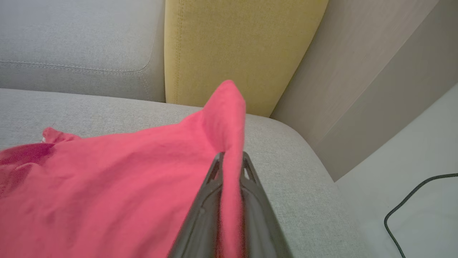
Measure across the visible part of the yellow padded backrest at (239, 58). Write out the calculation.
Actual size ~ 30.6 cm
Edges: (164, 58), (301, 58)
Size in the image = 301 - 164 = 137 px
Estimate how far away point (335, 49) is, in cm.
35.1
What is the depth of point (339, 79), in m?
0.34
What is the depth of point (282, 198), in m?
0.24
